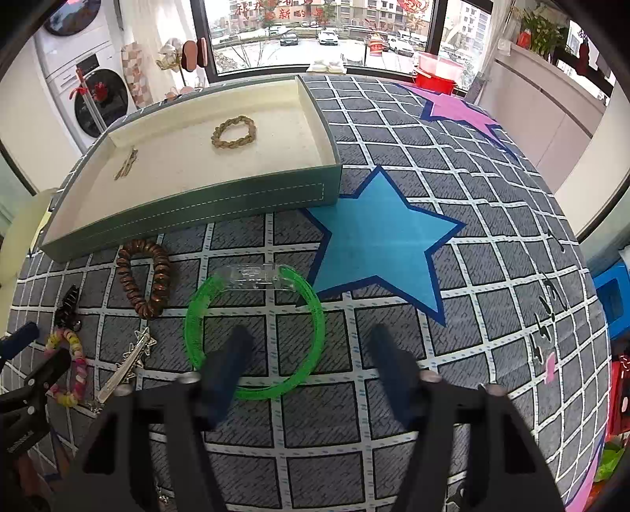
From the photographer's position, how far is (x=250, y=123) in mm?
216

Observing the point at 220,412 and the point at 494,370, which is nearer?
the point at 220,412

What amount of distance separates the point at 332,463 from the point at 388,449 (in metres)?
0.030

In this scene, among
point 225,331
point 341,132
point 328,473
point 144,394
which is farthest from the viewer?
point 341,132

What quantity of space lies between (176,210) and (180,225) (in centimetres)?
1.6

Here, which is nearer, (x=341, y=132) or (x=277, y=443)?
(x=277, y=443)

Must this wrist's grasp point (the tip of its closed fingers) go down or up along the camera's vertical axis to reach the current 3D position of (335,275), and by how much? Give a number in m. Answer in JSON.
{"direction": "up", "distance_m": 0.032}

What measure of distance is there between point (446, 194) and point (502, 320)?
113mm

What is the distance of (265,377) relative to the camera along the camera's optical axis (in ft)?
0.375

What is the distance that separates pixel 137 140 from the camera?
23.6cm

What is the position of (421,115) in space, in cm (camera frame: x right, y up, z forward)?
(14.9, 20.3, 24.7)

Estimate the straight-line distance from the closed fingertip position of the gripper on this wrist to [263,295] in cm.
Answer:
3.5

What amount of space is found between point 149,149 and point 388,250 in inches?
11.17

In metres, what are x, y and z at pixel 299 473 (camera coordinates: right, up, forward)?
(-0.004, -0.102, 0.089)

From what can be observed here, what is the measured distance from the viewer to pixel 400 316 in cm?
12.9

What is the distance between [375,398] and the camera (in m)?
0.108

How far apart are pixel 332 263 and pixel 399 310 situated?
4.9 centimetres

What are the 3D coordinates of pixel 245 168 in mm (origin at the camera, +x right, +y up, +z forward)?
(-52, 84, 186)

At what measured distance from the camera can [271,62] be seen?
4.488 ft

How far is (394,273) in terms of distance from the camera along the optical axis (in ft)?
0.464

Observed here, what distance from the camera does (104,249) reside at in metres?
0.155

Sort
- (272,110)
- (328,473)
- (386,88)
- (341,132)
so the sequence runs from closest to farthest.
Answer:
(328,473)
(341,132)
(272,110)
(386,88)

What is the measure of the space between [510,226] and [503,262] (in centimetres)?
5.0

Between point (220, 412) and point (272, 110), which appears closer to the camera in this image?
point (220, 412)

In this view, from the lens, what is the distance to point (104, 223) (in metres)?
0.129

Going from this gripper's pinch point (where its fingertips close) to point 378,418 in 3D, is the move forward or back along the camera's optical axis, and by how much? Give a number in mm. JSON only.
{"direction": "back", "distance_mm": 26}

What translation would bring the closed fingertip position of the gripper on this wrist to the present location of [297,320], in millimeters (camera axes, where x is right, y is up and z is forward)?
(-7, 9, 0)
